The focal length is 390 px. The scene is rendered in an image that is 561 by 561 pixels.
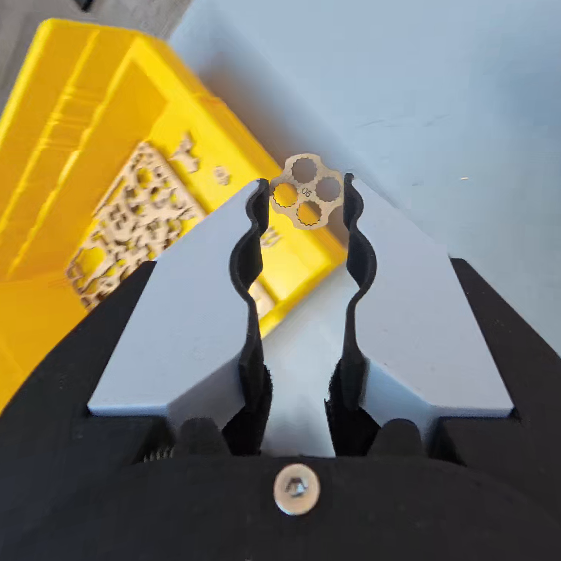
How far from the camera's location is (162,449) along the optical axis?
7.1 cm

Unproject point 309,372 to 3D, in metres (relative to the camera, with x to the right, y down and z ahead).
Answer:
(0.025, 0.066, 0.311)

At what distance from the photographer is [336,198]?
146mm

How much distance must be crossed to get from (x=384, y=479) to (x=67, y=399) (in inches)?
2.04

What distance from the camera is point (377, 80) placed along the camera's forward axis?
224mm

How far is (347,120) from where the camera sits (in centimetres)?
24.1

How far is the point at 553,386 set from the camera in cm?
6.7

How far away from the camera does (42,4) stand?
55.81 inches

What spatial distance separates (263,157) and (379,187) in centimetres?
7.7

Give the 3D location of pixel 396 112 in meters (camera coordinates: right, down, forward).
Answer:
(0.073, -0.105, 0.224)

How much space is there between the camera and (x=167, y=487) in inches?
2.24

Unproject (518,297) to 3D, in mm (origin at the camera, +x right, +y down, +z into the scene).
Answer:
(139, 9, 221)

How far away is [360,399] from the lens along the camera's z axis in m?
0.08

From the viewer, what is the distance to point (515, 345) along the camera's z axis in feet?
0.24
